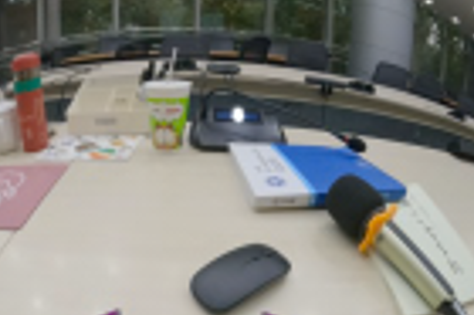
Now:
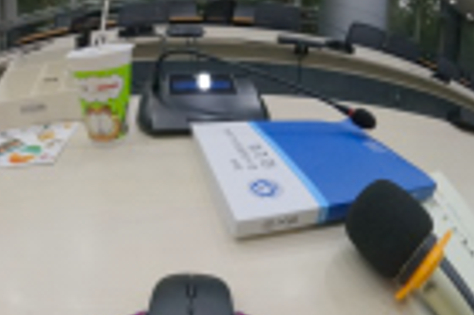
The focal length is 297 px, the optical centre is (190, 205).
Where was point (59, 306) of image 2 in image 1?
[141, 236]
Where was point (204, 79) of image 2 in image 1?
[239, 112]
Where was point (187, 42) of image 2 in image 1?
[225, 78]
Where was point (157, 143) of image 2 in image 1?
[203, 155]
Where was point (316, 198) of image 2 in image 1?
[308, 188]
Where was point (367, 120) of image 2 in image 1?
[359, 145]
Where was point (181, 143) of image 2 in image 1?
[221, 156]
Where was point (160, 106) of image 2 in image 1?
[206, 129]
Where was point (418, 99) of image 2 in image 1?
[437, 138]
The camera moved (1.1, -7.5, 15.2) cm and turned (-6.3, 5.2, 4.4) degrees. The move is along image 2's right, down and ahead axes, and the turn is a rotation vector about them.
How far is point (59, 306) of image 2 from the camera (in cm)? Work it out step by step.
In image 1: (141, 236)
Lens distortion: too large to triangulate
Depth ≈ 20.6 cm
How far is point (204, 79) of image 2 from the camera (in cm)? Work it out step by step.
In image 1: (239, 112)
Lens distortion: too large to triangulate
Depth ≈ 47.2 cm
